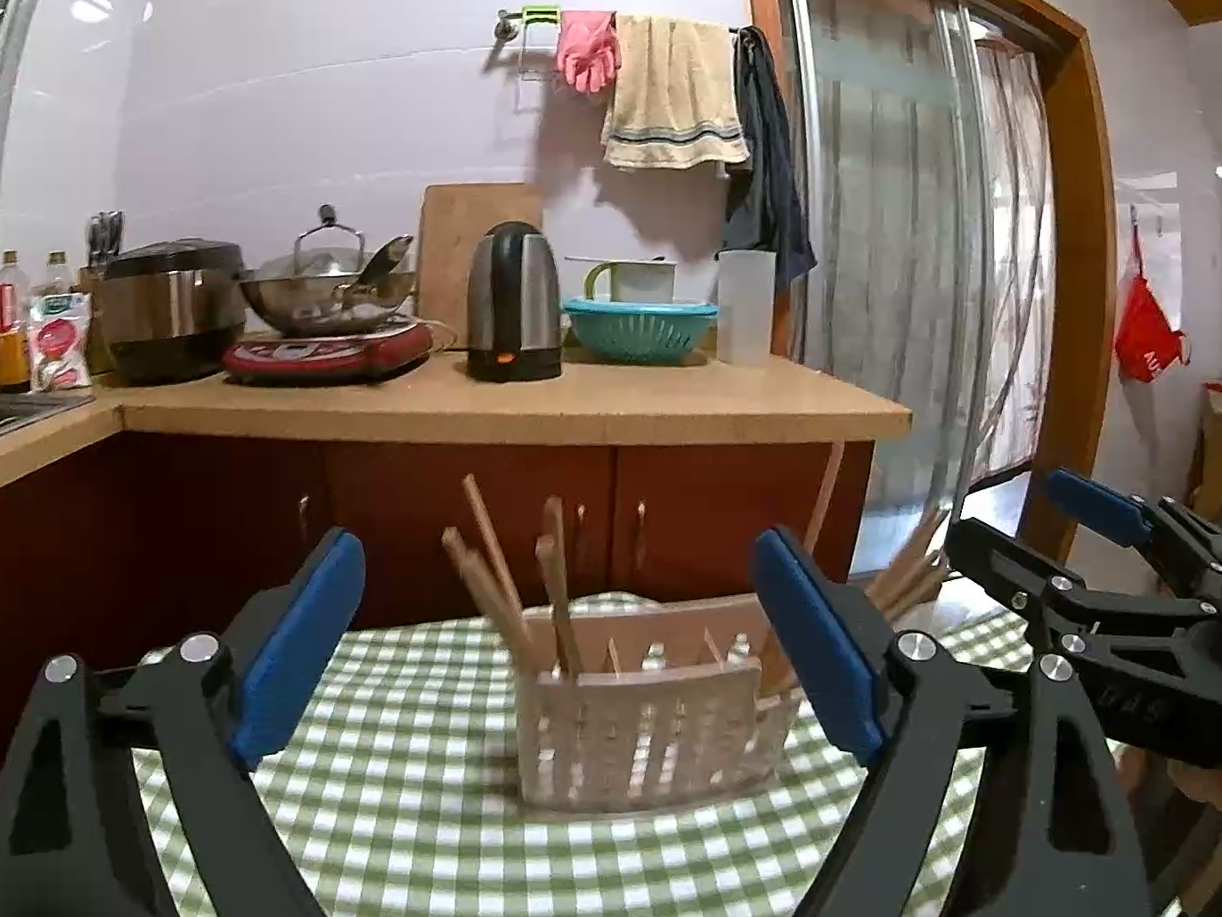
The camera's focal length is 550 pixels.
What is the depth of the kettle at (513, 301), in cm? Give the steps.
True size ≈ 13.5 cm
Opposite edges: (468, 301), (558, 301)
Size in the image = 558 - 468 = 90 px
Distance from the camera = focal length · true size / size in the image = 550 · 13.5 / 90 = 82.5 cm
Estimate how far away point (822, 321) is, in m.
1.461
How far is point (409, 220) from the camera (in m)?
1.129
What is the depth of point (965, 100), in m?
1.185
